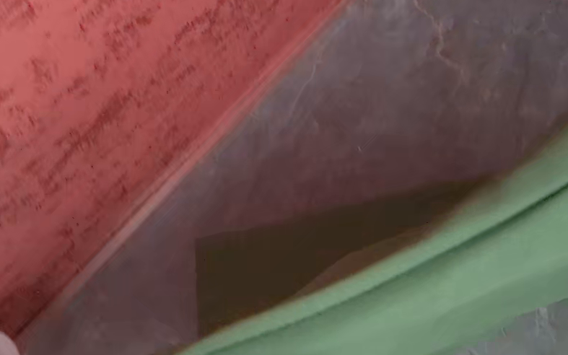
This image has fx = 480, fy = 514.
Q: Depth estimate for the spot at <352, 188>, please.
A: Approx. 0.534m.
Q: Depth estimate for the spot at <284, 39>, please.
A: Approx. 0.677m.
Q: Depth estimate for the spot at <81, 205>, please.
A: Approx. 0.493m.
